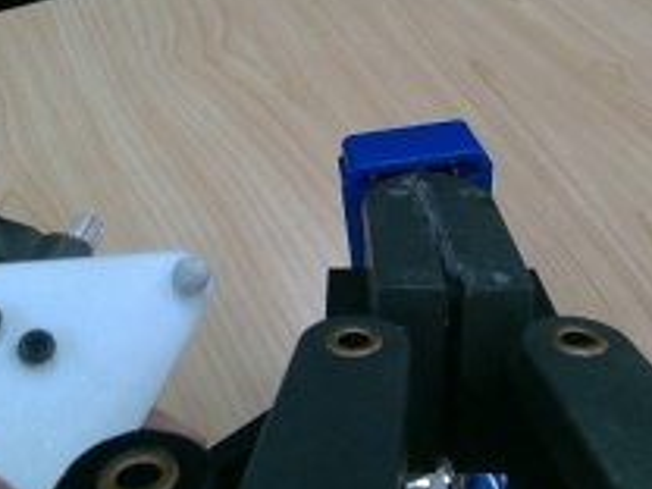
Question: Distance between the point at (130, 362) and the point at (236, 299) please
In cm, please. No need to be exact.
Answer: I get 16 cm.

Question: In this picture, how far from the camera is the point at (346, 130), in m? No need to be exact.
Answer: Its depth is about 0.31 m.

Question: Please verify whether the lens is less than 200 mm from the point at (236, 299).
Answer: No.

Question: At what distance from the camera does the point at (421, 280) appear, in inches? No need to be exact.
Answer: Around 3 in.

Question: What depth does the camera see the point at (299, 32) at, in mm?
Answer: About 358 mm.

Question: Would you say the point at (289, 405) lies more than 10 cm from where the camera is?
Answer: No.

